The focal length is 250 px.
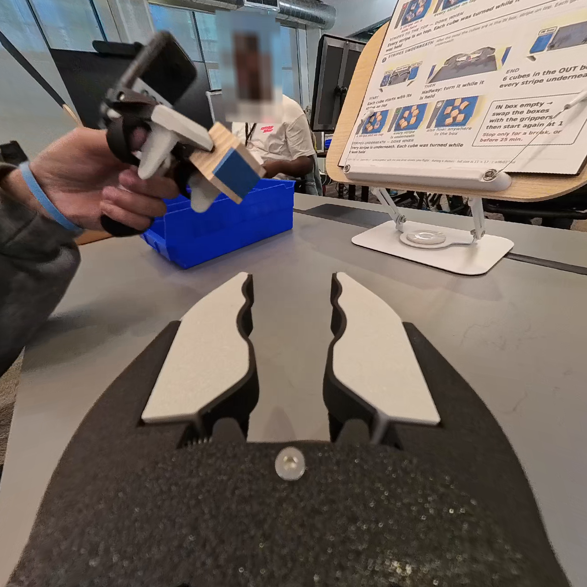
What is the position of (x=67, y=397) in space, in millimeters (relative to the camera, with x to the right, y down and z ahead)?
(-211, 97, 230)

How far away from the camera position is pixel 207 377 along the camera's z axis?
0.233 feet

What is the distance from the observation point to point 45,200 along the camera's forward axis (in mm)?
233

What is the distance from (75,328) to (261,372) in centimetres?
27.2

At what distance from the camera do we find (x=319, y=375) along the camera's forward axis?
0.735ft

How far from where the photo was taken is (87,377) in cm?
24.9

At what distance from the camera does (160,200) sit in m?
0.264

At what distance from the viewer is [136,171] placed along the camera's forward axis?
238 millimetres

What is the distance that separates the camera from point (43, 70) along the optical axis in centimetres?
326.3

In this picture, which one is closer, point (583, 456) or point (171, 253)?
point (583, 456)

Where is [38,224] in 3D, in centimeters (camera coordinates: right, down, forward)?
(-25.6, -6.9, 24.7)

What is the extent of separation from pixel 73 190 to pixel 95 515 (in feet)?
0.997

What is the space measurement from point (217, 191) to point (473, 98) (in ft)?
1.019

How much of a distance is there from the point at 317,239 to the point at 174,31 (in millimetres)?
5506

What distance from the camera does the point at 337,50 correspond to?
100.5 centimetres

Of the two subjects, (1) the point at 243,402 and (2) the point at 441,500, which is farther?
(1) the point at 243,402

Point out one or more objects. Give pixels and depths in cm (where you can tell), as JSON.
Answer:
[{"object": "wooden cube", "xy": [227, 163], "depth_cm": 19.4}, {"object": "printed instruction sheet", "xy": [476, 79], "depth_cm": 28.2}, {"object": "matte grey table", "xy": [413, 317]}]
